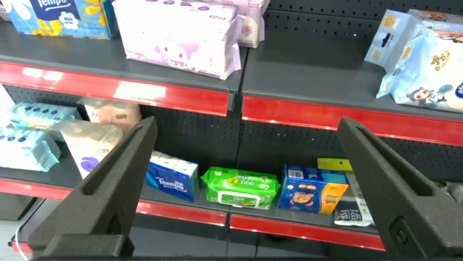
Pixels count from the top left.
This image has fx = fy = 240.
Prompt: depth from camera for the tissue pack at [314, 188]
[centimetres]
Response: About 60.8 cm.

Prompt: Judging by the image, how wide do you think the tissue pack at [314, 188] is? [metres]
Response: About 0.158 m.

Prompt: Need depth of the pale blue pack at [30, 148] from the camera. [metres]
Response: About 0.659 m.

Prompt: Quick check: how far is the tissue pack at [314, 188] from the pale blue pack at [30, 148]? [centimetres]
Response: About 78.7 cm.

